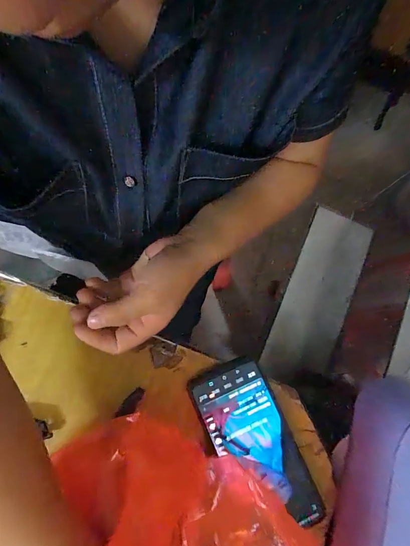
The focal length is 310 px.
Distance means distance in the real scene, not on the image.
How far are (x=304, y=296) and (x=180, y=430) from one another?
0.419 m

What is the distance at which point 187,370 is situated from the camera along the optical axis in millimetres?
321

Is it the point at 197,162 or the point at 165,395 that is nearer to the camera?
the point at 197,162

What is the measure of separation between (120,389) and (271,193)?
0.256m

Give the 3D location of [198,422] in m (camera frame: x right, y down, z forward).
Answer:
(-0.007, 0.145, 0.302)

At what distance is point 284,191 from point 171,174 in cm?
13.8

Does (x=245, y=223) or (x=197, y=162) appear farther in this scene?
(x=245, y=223)

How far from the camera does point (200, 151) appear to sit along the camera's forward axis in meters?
0.240

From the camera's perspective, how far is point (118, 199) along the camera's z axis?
264 millimetres

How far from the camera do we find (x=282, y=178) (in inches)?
12.88

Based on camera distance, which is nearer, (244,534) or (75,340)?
(244,534)

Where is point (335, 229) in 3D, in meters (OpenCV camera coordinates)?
(0.276, -0.093, 0.654)

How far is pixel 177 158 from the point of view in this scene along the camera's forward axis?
0.238 meters

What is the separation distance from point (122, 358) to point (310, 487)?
0.224m

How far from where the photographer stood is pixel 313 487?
0.299 meters

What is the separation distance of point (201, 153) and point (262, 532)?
30.8 centimetres

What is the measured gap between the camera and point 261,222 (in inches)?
12.65

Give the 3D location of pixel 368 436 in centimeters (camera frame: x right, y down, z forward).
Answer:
(15.7, 15.7, 29.7)

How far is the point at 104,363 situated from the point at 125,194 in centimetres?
17.8

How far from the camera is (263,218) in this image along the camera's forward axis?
32.1cm

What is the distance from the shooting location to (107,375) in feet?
1.056
